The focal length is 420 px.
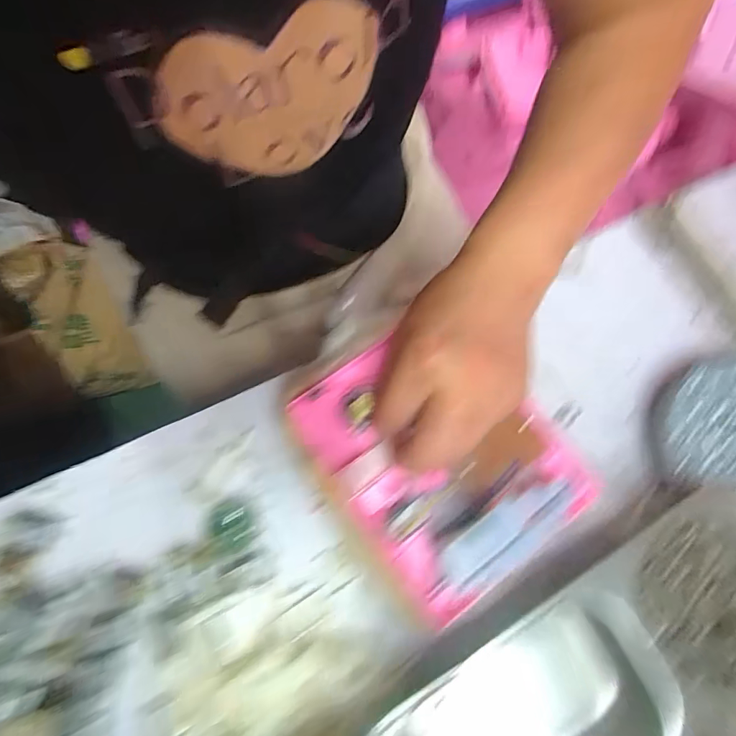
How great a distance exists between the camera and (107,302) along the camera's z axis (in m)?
0.87

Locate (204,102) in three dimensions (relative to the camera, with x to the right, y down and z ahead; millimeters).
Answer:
(-72, -117, 184)

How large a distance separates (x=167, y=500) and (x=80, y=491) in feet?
0.19

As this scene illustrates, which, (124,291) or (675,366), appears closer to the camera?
(675,366)

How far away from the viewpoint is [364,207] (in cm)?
38.4

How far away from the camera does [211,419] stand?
0.30 metres

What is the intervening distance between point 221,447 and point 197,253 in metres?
0.17

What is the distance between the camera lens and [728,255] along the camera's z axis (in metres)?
0.35

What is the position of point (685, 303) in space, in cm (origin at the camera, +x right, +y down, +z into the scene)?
(26.2, -5.3, 34.3)

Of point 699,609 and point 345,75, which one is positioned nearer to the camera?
point 345,75

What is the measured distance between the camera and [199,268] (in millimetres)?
351

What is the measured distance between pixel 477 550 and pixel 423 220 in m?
0.33

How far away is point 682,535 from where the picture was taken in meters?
0.27

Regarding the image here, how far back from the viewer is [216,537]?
0.28m

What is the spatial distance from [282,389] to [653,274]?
322mm

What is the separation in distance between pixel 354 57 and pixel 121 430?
99.5 centimetres

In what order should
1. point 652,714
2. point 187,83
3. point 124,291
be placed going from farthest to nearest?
point 124,291, point 652,714, point 187,83

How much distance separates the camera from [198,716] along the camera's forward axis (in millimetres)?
232

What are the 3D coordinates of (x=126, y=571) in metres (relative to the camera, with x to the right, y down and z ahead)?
(-0.157, 0.132, 0.270)

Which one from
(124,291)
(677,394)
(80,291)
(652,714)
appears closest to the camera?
(652,714)

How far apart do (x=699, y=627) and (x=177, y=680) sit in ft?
1.03

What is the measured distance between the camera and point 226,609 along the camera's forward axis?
261 mm

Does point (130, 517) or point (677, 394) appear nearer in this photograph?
point (130, 517)
